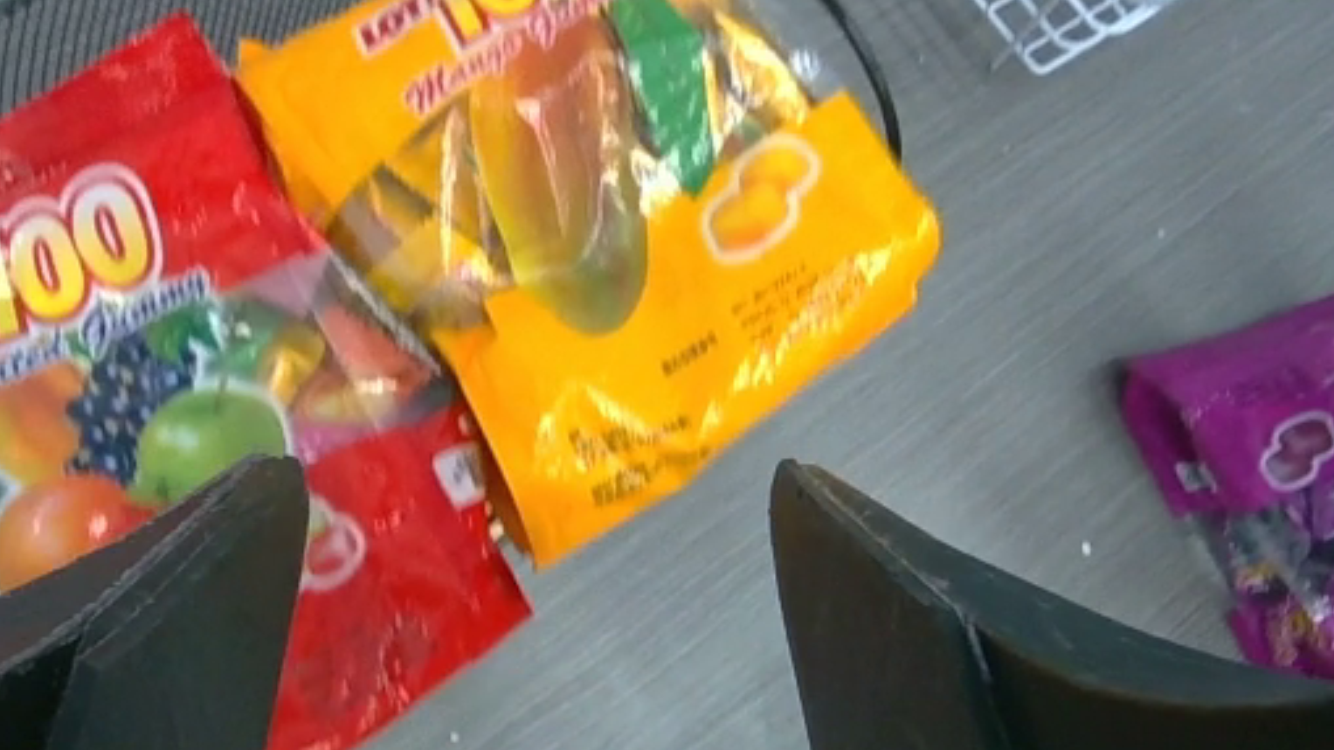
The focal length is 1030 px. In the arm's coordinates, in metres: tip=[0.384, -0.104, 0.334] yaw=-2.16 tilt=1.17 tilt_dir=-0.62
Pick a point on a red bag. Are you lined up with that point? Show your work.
Red bag: pixel (87, 315)
Where the gripper would land if lowered vertically: (508, 543)
Error right in the image ≈ -0.101 m
Error up in the image ≈ 0.053 m
Image right, in the arm's axes = (cos(yaw), sin(yaw)) = (cos(-2.16), sin(-2.16)) = (-0.556, -0.831)
Image up, in the arm's axes = (-sin(yaw), cos(yaw)) = (0.831, -0.556)
Move = error right * image right + error up * image up = -0.101 * (-0.556, -0.831) + 0.053 * (0.831, -0.556) = (0.100, 0.054) m
Target = tip + move = (0.384, -0.104) + (0.100, 0.054) = (0.484, -0.050) m
Length of the move = sqrt(0.100^2 + 0.054^2) = 0.114 m
Lined up (within 0.02 m)? 0.114 >= 0.02, so no
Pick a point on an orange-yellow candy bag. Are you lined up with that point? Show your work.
Orange-yellow candy bag: pixel (551, 140)
Where the gripper would land if lowered vertically: (508, 543)
Error right in the image ≈ 0.009 m
Error up in the image ≈ 0.096 m
Image right, in the arm's axes = (cos(yaw), sin(yaw)) = (cos(-2.16), sin(-2.16)) = (-0.556, -0.831)
Image up, in the arm's axes = (-sin(yaw), cos(yaw)) = (0.831, -0.556)
Move = error right * image right + error up * image up = 0.009 * (-0.556, -0.831) + 0.096 * (0.831, -0.556) = (0.075, -0.061) m
Target = tip + move = (0.384, -0.104) + (0.075, -0.061) = (0.459, -0.165) m
Length of the move = sqrt(0.075^2 + (-0.061)^2) = 0.097 m
Lined up (within 0.02 m)? 0.097 >= 0.02, so no
